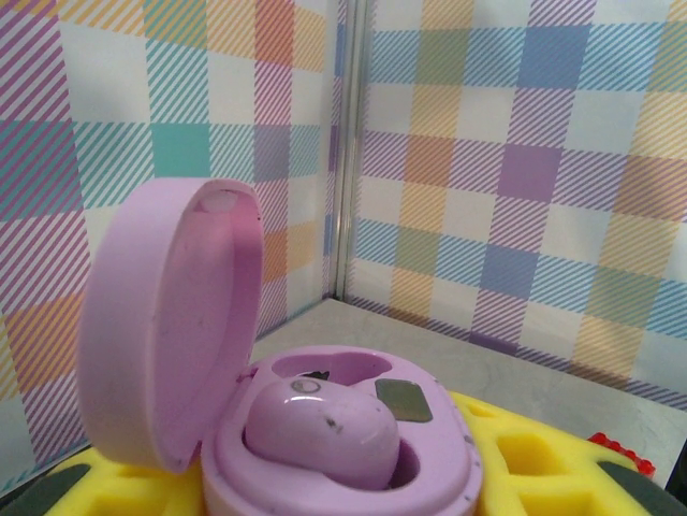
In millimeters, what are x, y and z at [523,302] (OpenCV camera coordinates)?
(335, 78, 757)

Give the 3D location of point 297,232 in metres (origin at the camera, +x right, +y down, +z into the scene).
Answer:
(-0.074, -0.050, 0.788)

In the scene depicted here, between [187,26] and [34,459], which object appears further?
[187,26]

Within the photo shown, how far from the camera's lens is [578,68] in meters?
0.632

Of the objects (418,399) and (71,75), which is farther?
(71,75)

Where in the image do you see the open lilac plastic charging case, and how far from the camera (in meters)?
(173, 324), 0.070 meters

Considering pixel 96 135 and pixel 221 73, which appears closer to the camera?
pixel 96 135

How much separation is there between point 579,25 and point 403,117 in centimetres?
30.2

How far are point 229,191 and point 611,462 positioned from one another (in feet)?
0.244

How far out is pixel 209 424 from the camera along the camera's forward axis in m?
0.068

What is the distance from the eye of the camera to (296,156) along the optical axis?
2.409 feet

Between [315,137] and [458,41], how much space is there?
0.293 meters

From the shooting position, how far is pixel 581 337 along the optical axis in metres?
0.719

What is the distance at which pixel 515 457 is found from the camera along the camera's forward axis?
0.228 feet

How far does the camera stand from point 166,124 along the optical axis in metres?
0.502

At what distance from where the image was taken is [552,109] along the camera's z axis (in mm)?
662

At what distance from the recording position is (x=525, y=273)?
744mm

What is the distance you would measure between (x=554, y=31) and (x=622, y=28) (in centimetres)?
8.7
